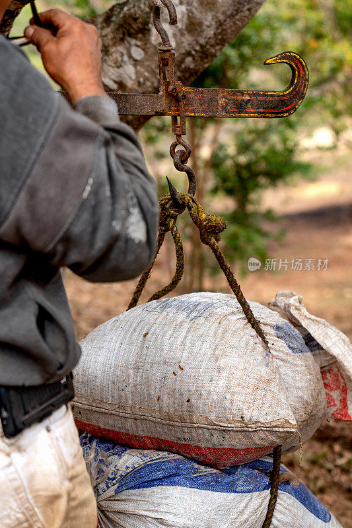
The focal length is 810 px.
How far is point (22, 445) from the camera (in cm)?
132.7
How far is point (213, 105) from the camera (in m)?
1.66
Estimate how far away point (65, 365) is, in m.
1.33
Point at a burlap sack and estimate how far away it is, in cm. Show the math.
Pixel: (198, 381)
Opposite edges: (75, 371), (323, 391)
Size in the image = √((323 - 75)² + (391 - 371)²) = 249 px
Real size ≈ 50.8 cm
Depth = focal length · real size / size in the image = 810 · 50.8 / 249 = 165.3 cm
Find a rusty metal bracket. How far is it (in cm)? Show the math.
Pixel: (218, 97)
Opposite edges: (117, 101), (307, 87)
Size in the image = √((307 - 117)² + (101 - 87)²) = 191 px
Real size ≈ 38.9 cm
Depth = focal length · real size / size in the image = 810 · 38.9 / 191 = 165.0 cm
